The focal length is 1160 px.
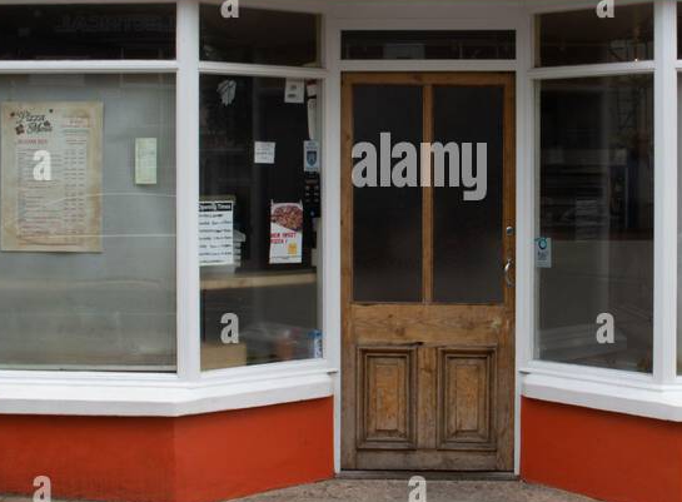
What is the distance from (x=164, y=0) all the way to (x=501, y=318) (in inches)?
120

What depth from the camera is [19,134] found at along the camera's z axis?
301 inches

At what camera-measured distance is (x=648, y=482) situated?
23.2 feet

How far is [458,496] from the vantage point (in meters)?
7.50

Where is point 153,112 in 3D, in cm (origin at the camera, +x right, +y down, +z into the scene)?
(-119, -89, 753)

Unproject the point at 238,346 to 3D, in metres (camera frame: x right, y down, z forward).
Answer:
(-0.67, 0.62, 7.75)

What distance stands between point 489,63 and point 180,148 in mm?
2187

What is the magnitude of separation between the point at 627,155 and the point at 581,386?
5.01ft

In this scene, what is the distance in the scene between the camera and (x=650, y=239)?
7.33 meters

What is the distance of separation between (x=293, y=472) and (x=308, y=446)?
199mm

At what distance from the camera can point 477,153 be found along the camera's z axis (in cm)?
796

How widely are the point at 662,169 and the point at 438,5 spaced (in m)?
1.85

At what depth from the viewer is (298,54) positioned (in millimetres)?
7900

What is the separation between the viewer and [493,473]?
25.9 feet

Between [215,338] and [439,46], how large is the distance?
249 centimetres

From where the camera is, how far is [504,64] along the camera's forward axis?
788 centimetres

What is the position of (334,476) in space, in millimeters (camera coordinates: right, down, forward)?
(-36, 1523, 7935)

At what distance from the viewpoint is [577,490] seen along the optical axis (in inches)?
295
